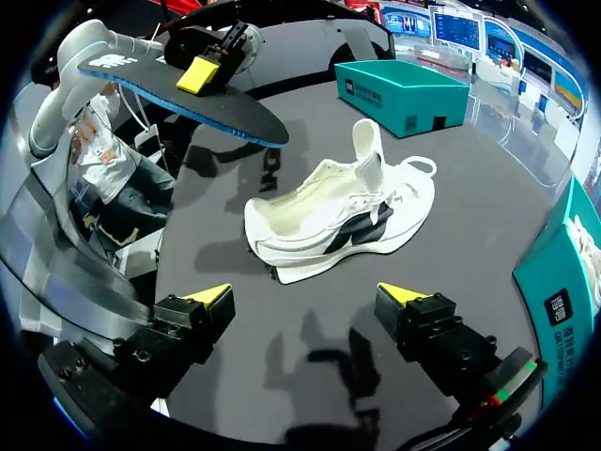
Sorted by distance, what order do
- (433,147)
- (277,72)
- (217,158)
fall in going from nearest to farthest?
(433,147), (217,158), (277,72)

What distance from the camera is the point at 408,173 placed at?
25.8 centimetres

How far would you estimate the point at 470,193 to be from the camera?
0.293 m

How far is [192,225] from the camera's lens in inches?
14.96

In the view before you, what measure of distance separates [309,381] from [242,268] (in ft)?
0.641

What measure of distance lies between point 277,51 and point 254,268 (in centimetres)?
254.0

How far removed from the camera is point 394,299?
3.46 inches

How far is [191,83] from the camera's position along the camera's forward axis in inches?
4.63

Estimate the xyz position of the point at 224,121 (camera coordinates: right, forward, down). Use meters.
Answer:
(-0.059, 0.126, -0.069)

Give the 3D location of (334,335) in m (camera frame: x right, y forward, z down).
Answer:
(0.037, 0.213, 0.148)

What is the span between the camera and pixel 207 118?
0.115m

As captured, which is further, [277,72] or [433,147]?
[277,72]

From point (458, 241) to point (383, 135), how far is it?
12.62 inches

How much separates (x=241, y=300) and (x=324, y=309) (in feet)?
0.395

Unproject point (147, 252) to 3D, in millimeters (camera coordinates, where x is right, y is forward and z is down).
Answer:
(-683, 660, 157)

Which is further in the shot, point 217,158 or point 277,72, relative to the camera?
point 277,72

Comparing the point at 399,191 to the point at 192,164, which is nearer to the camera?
the point at 399,191

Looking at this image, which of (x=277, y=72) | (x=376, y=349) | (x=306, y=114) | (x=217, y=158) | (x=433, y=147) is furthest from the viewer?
(x=277, y=72)

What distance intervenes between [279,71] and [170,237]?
8.009ft

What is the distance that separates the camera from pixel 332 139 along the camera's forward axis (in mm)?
471

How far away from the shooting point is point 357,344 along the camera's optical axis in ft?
0.657

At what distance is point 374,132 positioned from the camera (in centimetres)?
16.8

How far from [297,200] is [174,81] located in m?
0.194
